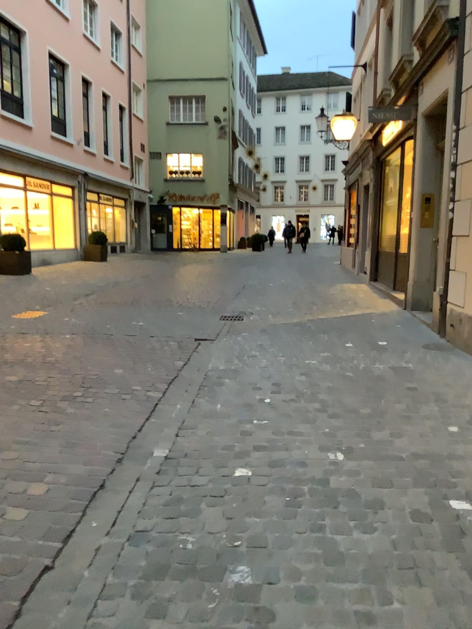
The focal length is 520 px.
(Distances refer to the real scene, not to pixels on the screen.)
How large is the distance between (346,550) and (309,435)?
1139mm

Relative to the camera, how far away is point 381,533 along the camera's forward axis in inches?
84.1

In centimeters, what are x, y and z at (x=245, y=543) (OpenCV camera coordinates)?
(4, 94, 208)

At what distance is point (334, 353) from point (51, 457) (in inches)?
116

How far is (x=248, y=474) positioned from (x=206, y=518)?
17.7 inches

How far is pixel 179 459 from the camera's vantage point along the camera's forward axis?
2.84m

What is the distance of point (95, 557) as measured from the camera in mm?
2008

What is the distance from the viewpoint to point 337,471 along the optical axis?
2.68m

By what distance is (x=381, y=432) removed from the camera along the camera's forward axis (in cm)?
316

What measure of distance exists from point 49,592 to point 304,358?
10.9 ft

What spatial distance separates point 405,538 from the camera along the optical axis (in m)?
2.10

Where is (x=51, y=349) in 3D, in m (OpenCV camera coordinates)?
(-1.72, 0.39, 4.86)

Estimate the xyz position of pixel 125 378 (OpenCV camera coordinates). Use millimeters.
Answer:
(-886, 573, 4195)

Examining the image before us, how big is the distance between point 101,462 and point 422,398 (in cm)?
230

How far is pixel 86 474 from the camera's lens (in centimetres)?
264

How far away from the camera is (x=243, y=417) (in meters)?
3.45

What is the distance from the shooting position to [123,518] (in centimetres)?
227
